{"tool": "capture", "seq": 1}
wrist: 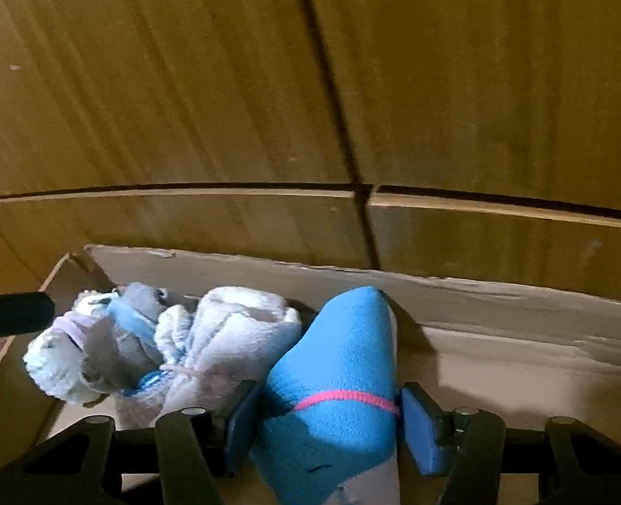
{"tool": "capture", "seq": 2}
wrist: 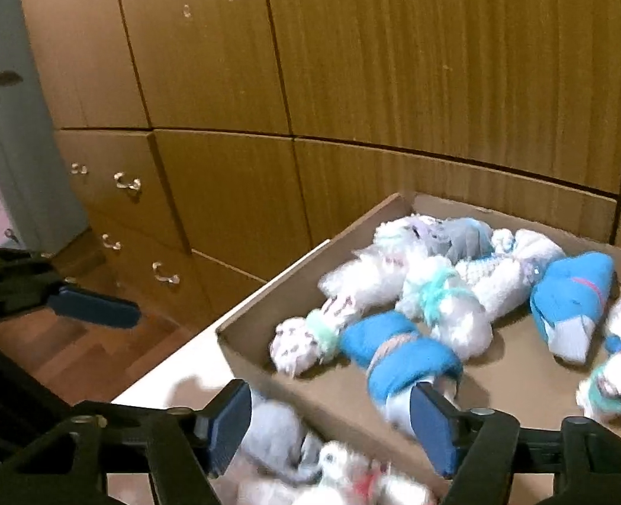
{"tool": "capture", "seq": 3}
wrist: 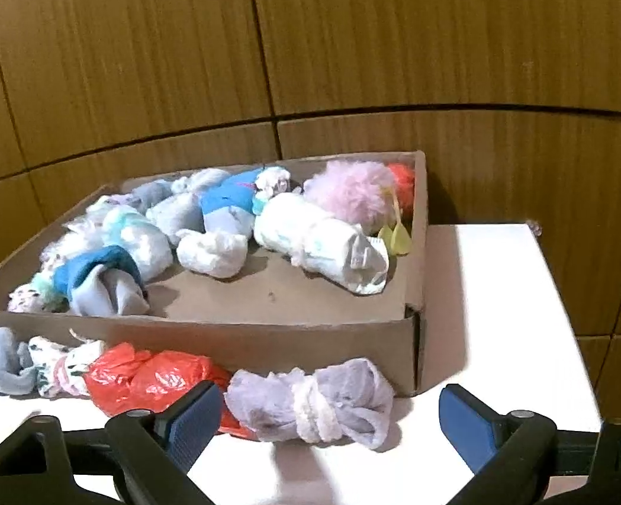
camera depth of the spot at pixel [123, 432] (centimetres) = 8.2
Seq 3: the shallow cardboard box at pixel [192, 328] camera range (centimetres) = 18.9
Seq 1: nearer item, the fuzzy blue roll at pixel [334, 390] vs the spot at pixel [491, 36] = spot at pixel [491, 36]
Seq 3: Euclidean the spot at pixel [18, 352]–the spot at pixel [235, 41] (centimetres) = 28.9
